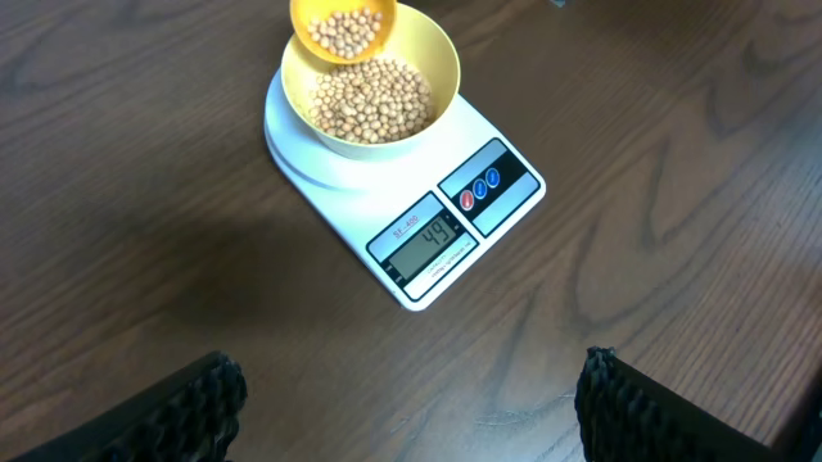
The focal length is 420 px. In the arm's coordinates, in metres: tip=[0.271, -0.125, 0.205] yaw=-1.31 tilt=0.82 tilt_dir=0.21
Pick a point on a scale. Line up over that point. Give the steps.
Scale: pixel (384, 211)
Spot straight below the gripper: (396, 385)
Error right in the image ≈ -0.013 m
Error up in the image ≈ 0.122 m
Image right, in the arm's axes = (cos(yaw), sin(yaw)) = (cos(-1.31), sin(-1.31)) = (0.258, -0.966)
Image up, in the arm's axes = (-sin(yaw), cos(yaw)) = (0.966, 0.258)
Move = error right × image right + error up × image up = -0.013 × (0.258, -0.966) + 0.122 × (0.966, 0.258) = (0.114, 0.044) m
Goal = tip + move = (0.271, -0.125) + (0.114, 0.044) = (0.385, -0.081) m
Length of the move = √(0.114² + 0.044²) = 0.122 m
Lined up before the move (within 0.02 m)? 0.122 ≥ 0.02, so no
